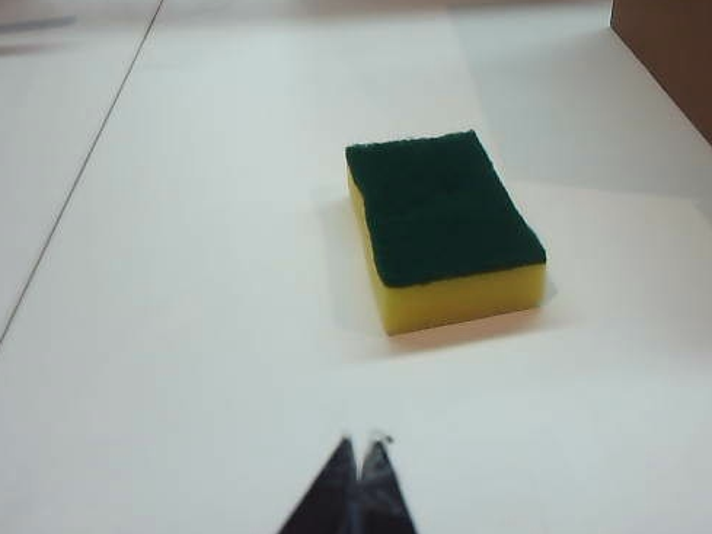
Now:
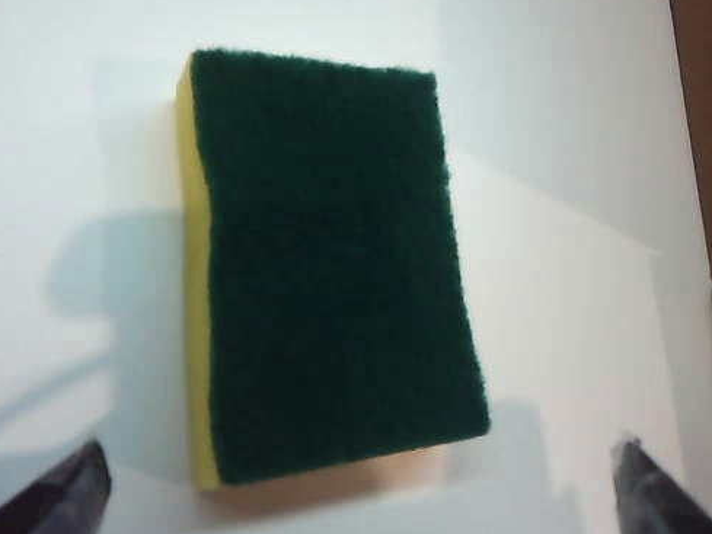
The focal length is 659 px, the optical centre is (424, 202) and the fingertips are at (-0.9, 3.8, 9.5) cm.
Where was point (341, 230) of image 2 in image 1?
[432, 193]
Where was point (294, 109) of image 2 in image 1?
[398, 157]
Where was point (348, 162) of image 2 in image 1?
[430, 169]
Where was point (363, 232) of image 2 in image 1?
[446, 193]
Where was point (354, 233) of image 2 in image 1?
[441, 194]
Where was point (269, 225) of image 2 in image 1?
[393, 198]
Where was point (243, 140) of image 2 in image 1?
[374, 171]
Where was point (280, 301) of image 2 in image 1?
[404, 222]
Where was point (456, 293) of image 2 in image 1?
[508, 205]
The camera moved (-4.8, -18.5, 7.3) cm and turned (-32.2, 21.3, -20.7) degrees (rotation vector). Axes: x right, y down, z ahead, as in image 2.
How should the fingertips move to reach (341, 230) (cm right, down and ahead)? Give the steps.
In image 1: (432, 193)
Lens distortion: small
With the camera's turn undone = (432, 193) rotated by (32.2, -21.3, 20.7) degrees = (236, -287)
Shift in y = -287 − 230 = -517 px
Pixels from centre = -287 − 202 = -489 px
Depth = (focal length × move down − pixels from centre × move ahead) ÷ shift = (659 × (-18.5) − (-489) × 7.3) ÷ (-517) = (-12191.5 − (-3569.7)) ÷ (-517) = -8621.8 ÷ (-517) = 16.7 cm
Right of the camera = (x − centre x) × depth ÷ focal length = (341 − 424) × 16.7 ÷ 659 = -2.1 cm
Down from the camera = (y − centre y) × depth ÷ focal length = (230 − 202) × 16.7 ÷ 659 = 0.7 cm
From the fingertips = (right, down, depth) − fingertips = (-2.1, 0.7, 16.7) − (-0.9, 3.8, 9.5) = (-1.2, -3.1, 7.2) cm
Between the fingers? no
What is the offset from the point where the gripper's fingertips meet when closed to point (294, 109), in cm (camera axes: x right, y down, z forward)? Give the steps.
In image 1: (398, 157)
Lens distortion: small
With the camera's turn undone = (398, 157) rotated by (32.2, -21.3, 20.7) degrees = (205, -367)
Shift in y = -367 − 109 = -476 px
Pixels from centre = -367 − 202 = -569 px
Depth = (focal length × move down − pixels from centre × move ahead) ÷ shift = (659 × (-18.5) − (-569) × 7.3) ÷ (-476) = (-12191.5 − (-4153.7)) ÷ (-476) = -8037.8 ÷ (-476) = 16.9 cm
Right of the camera = (x − centre x) × depth ÷ focal length = (294 − 424) × 16.9 ÷ 659 = -3.3 cm
Down from the camera = (y − centre y) × depth ÷ focal length = (109 − 202) × 16.9 ÷ 659 = -2.4 cm
From the fingertips = (right, down, depth) − fingertips = (-3.3, -2.4, 16.9) − (-0.9, 3.8, 9.5) = (-2.4, -6.2, 7.4) cm
Between the fingers? no
